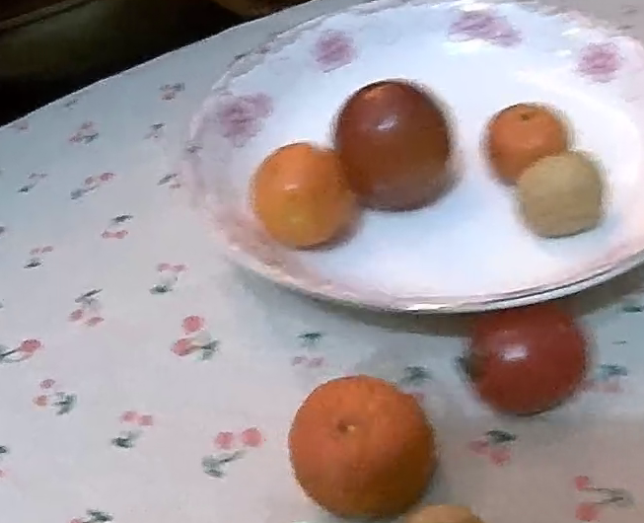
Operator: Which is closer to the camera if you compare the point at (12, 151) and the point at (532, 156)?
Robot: point at (532, 156)
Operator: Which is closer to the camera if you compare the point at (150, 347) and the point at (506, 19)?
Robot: point at (150, 347)
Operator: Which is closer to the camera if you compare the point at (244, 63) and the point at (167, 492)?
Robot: point at (167, 492)
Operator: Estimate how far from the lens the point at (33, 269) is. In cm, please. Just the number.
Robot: 27.0
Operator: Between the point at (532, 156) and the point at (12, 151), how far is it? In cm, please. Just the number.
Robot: 24.1
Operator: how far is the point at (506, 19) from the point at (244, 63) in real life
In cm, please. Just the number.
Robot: 11.2
